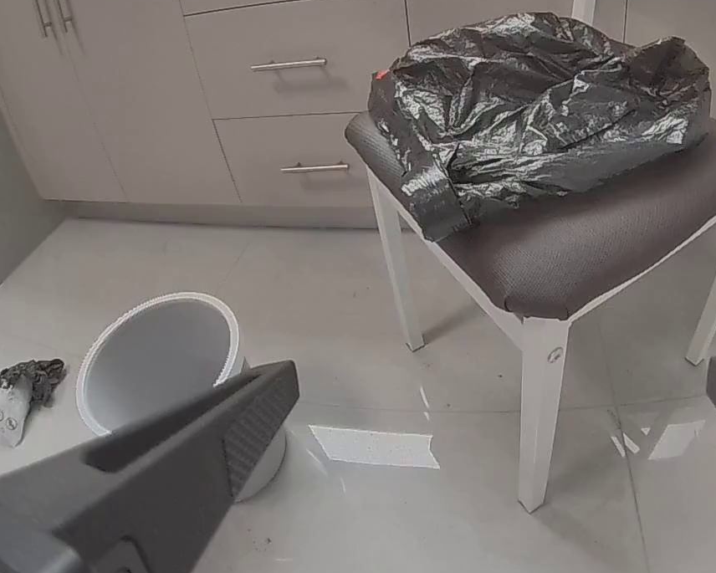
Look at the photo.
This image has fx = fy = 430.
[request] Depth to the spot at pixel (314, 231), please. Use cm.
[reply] 111
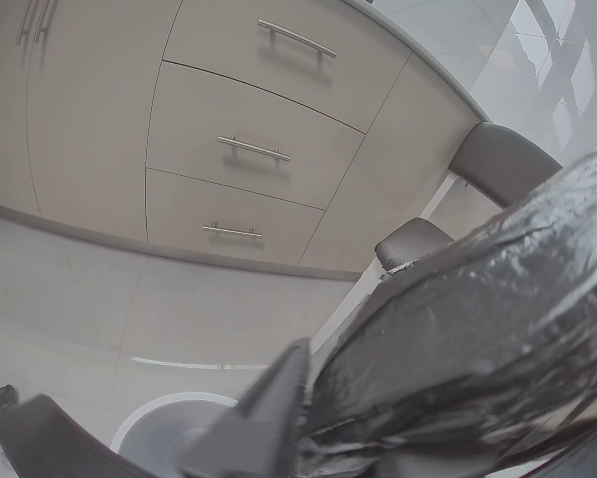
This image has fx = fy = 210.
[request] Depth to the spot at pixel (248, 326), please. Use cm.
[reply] 59
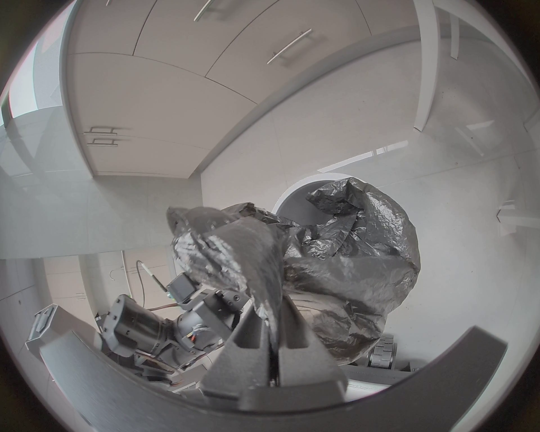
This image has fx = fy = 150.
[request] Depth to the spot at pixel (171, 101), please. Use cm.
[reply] 35
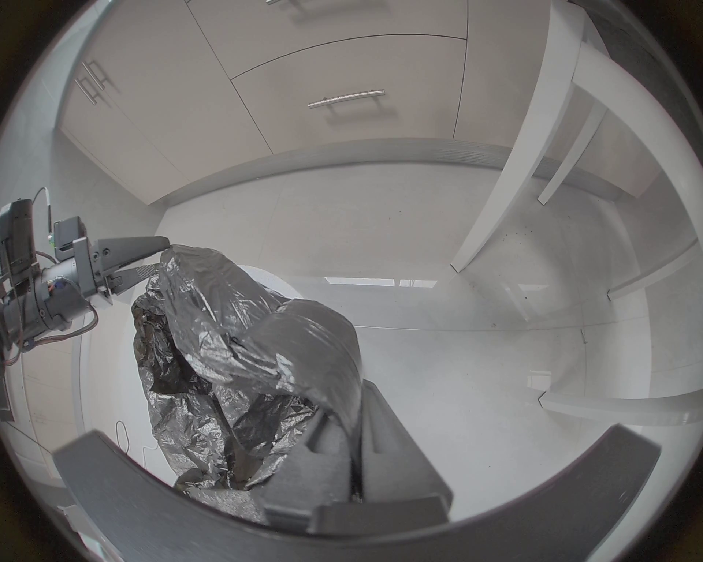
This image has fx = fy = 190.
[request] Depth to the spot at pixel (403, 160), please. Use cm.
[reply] 48
